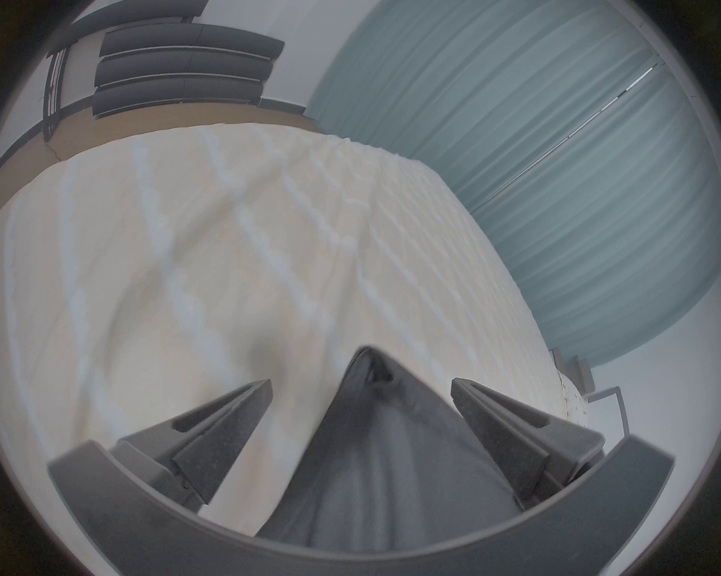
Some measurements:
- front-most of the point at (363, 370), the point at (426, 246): the point at (363, 370)
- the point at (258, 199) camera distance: 0.168m
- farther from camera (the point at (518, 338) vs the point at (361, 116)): the point at (361, 116)
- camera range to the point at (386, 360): 0.161m
